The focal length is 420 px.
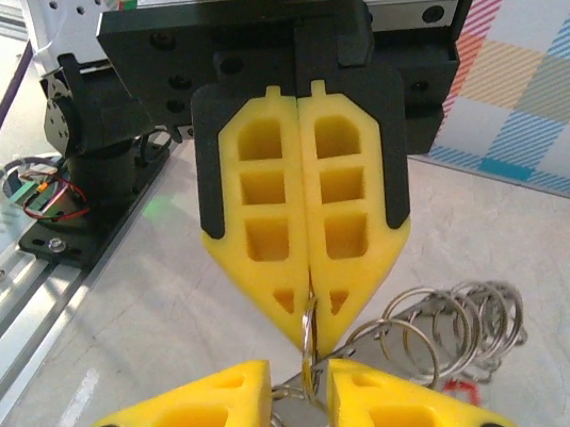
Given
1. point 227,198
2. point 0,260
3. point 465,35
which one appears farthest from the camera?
point 465,35

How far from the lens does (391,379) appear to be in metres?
0.078

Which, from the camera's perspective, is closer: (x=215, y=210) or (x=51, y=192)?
(x=215, y=210)

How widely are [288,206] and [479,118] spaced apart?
0.645 metres

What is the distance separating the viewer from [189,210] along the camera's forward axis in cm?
45.3

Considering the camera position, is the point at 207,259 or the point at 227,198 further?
the point at 207,259

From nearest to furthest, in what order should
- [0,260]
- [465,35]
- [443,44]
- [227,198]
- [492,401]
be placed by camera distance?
[227,198] → [443,44] → [492,401] → [0,260] → [465,35]

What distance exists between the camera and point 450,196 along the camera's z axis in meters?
0.560

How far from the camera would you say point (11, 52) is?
25.36 inches

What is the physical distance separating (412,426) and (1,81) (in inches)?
27.16

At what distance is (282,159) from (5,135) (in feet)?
1.713

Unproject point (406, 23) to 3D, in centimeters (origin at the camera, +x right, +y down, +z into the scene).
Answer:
(3.5, -5.4, 12.0)

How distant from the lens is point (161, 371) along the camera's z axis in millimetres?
317

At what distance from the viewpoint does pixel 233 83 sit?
10.5 cm

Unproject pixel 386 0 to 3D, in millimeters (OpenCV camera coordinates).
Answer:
(27, -58, 113)

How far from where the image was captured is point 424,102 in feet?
0.464

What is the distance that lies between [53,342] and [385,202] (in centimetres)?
31.5

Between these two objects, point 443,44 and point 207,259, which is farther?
point 207,259

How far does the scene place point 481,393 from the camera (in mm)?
346

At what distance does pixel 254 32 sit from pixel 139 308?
300 millimetres

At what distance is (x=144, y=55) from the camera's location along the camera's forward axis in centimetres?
11.5

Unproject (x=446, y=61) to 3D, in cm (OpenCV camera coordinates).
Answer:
(4.9, -4.6, 12.7)

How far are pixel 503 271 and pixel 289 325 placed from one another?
0.444 meters
